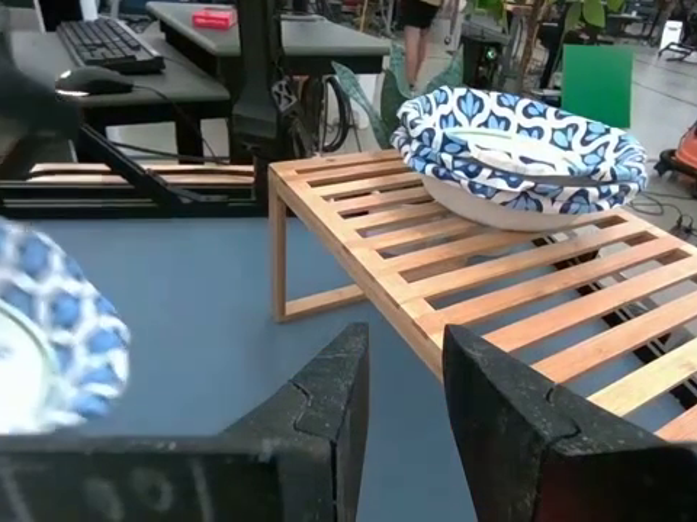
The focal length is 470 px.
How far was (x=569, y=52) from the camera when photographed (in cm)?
449.4

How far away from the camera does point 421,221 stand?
0.351 metres

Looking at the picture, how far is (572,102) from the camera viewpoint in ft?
15.074

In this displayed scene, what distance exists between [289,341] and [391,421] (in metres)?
0.132

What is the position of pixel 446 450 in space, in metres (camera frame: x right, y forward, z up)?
(0.081, 0.385, -0.156)

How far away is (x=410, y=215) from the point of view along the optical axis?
35.2 cm

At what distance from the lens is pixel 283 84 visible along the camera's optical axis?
0.593 metres

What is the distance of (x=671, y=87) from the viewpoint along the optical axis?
515.7 centimetres

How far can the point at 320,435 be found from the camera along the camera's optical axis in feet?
0.197

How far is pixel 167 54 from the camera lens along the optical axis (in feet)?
3.686

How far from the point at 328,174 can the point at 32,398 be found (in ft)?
0.851

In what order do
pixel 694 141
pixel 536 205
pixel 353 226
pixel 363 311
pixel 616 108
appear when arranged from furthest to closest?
pixel 616 108 → pixel 694 141 → pixel 363 311 → pixel 353 226 → pixel 536 205

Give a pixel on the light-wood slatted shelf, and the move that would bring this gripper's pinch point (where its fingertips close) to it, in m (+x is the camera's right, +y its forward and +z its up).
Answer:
[548,290], offset (0.111, 0.182, 0.001)

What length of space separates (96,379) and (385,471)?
220 millimetres

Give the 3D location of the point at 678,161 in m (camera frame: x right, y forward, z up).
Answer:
(2.482, 3.477, 0.747)

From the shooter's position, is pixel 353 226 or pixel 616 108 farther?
pixel 616 108

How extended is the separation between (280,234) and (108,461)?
1.353 feet

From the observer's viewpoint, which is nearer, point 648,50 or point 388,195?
point 388,195
